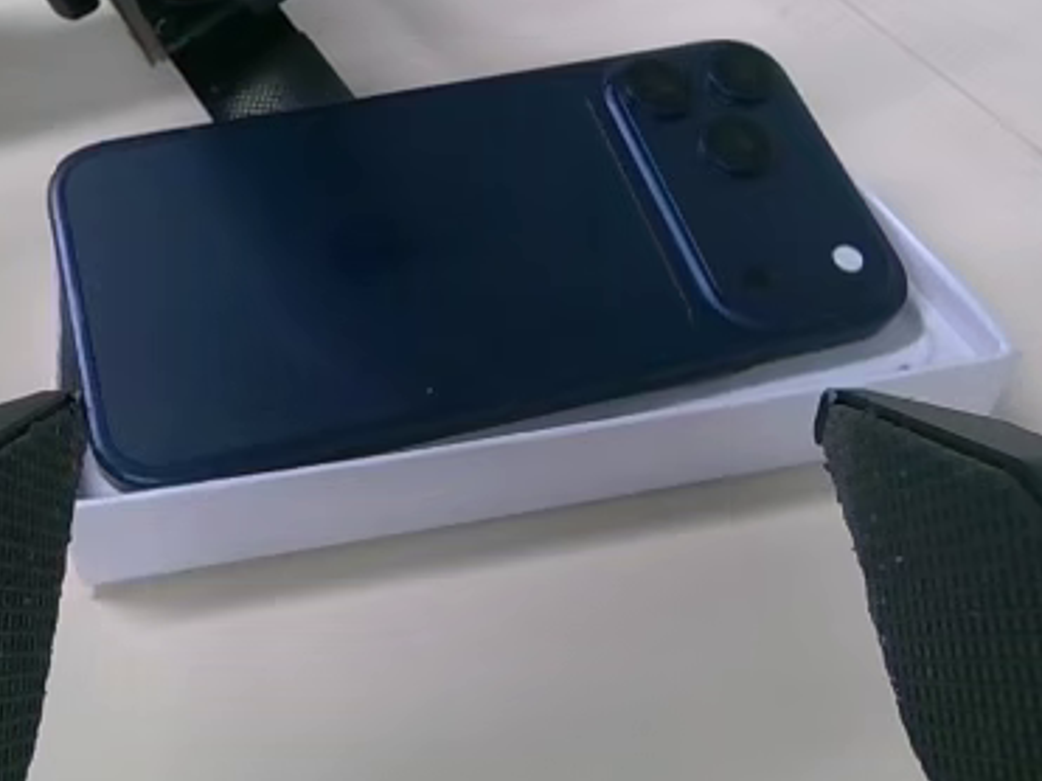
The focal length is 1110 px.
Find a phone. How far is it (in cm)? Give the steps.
Location: (535, 198)
Endpoints: (66, 327), (858, 195)
Span in the image = sqrt((858 - 66)**2 + (327 - 195)**2) = 803 px
Real span ~ 15.8 cm
Distance from the camera = focal length * real span / span in the image = 1110 * 15.8 / 803 = 21.8 cm
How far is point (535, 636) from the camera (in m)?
0.18
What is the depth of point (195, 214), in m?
0.21
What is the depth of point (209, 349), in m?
0.20
